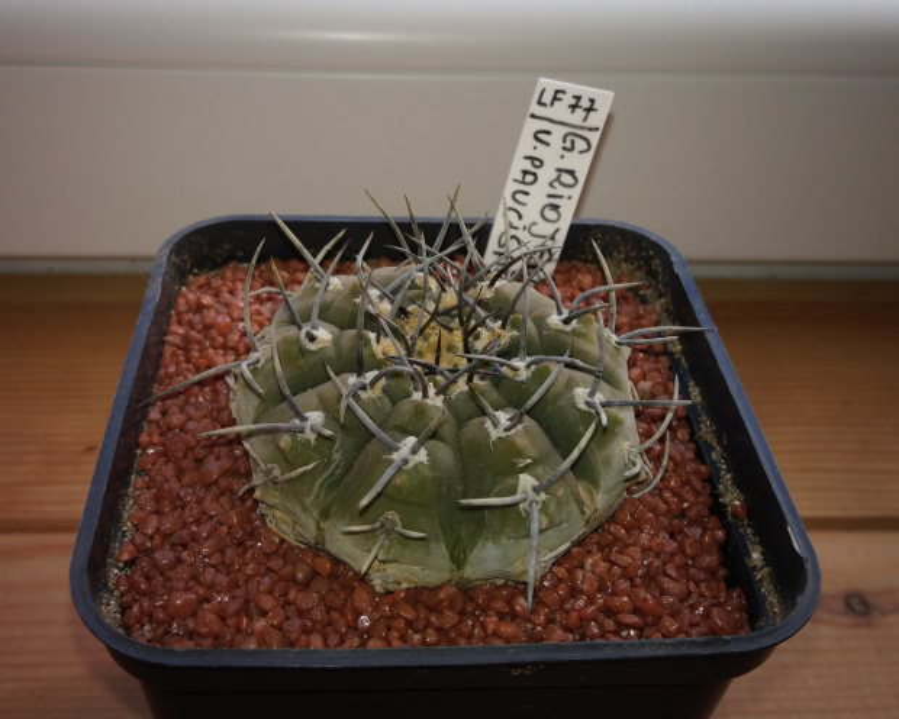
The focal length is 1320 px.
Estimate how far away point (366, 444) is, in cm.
18.6
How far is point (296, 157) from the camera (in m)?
0.276
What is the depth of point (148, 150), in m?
0.273
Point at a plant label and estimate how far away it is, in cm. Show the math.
Location: (548, 170)
Edges: (528, 263), (579, 86)
Size in the image = √((579 - 528)² + (263 - 86)²) = 184 px
Real size ≈ 3.2 cm
Distance from the camera = focal length · real size / size in the image = 1320 · 3.2 / 184 = 23.0 cm
